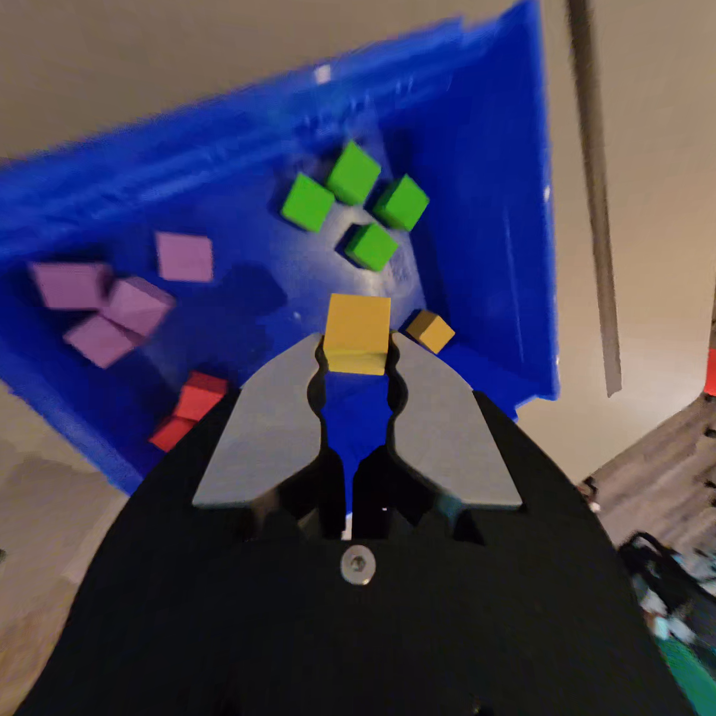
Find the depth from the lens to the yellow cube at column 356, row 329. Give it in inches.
4.6 inches.
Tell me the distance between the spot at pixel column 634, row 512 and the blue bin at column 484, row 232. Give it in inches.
121.9 inches.
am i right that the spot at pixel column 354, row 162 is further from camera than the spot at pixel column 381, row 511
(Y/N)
Y.
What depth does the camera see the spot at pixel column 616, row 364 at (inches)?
15.1 inches.
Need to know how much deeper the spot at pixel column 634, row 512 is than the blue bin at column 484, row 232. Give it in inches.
80.2 inches.
